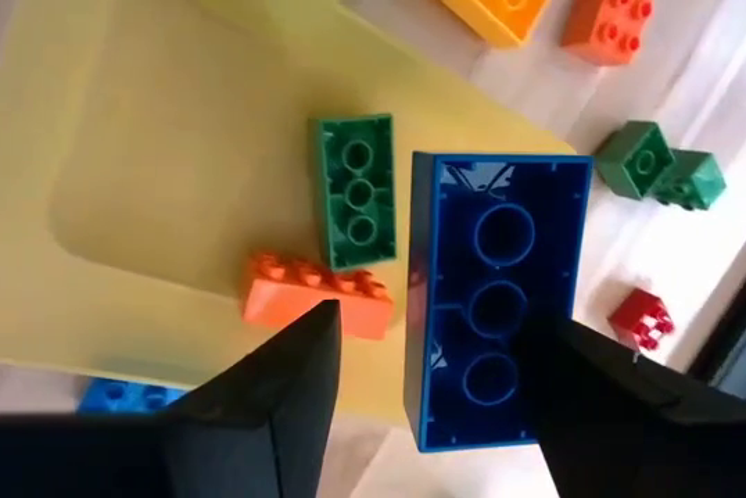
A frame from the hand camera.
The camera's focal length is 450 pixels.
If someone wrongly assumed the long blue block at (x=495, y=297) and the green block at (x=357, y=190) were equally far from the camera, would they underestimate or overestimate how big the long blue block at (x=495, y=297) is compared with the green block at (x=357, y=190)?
overestimate
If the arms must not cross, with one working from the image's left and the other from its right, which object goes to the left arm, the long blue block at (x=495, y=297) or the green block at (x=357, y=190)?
the green block
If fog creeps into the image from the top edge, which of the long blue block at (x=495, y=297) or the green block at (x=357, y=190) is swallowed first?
the green block
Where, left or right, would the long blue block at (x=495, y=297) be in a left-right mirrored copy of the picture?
left
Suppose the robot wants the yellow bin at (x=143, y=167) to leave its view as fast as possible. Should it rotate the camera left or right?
right
